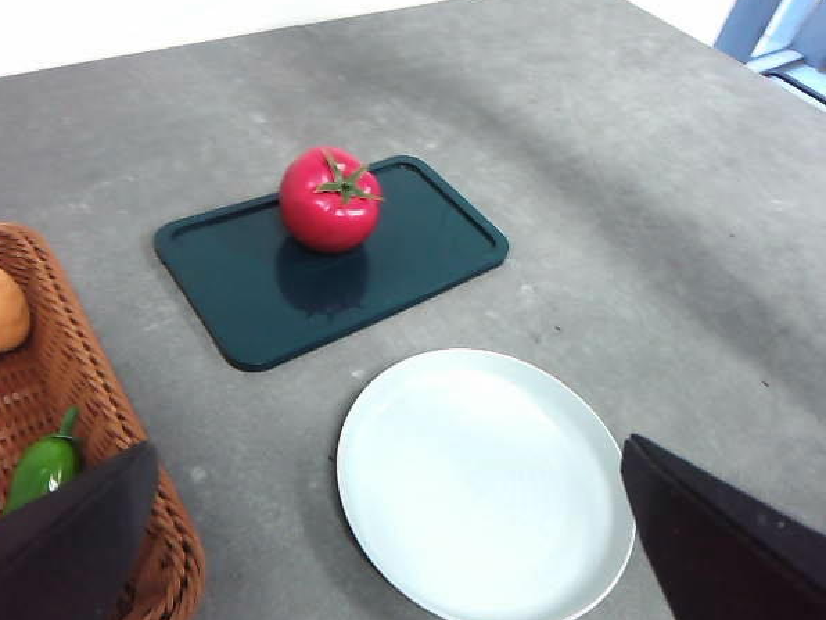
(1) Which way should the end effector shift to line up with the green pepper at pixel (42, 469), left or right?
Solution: left
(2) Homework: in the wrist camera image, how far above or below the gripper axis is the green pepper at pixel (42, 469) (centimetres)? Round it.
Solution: down: 12 cm
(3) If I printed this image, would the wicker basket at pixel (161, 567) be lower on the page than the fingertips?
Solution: yes
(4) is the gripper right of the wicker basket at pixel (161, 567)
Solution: yes
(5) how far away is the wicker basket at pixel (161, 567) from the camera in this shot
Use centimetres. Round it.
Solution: roughly 29 cm
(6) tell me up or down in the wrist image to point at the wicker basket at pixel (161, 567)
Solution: down
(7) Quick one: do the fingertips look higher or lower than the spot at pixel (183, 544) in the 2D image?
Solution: higher
